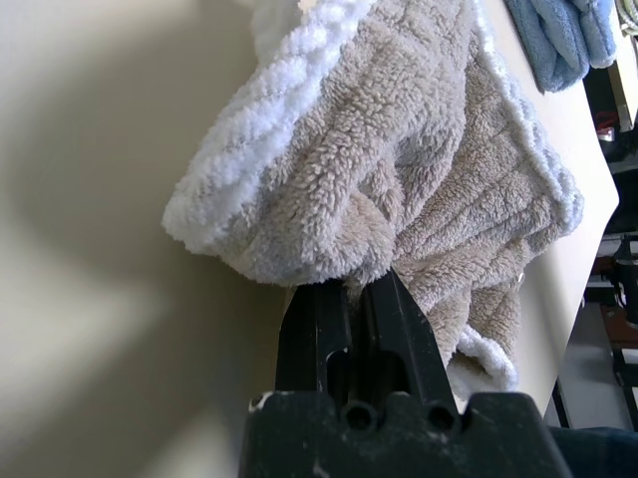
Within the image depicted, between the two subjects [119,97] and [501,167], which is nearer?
[119,97]

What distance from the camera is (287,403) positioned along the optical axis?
6.5 cm

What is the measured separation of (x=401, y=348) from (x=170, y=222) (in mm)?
53

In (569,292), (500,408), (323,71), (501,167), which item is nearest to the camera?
(500,408)

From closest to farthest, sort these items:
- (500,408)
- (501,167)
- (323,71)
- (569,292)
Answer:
(500,408)
(323,71)
(501,167)
(569,292)

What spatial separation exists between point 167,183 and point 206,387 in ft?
0.174

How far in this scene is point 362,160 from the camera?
91 mm

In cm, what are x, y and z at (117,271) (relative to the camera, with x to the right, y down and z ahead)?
(-4.5, 0.7, 8.8)

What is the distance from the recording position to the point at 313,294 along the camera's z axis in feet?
0.309

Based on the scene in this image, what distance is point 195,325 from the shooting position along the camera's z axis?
0.330 ft

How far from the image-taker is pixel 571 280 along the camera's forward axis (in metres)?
0.344

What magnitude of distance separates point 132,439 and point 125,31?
98mm

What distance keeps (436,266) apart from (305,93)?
6.9 centimetres

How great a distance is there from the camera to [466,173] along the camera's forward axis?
133 mm

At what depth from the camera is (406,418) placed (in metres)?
0.063

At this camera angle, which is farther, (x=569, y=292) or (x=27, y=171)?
(x=569, y=292)

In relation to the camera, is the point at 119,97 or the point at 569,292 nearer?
the point at 119,97

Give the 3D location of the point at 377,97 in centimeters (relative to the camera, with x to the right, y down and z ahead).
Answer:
(1.4, -3.4, 9.3)

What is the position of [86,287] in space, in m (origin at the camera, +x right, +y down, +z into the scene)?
(-0.050, 0.010, 0.084)

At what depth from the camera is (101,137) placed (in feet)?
0.295

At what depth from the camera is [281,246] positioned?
8.4 centimetres

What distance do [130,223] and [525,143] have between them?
0.127 meters
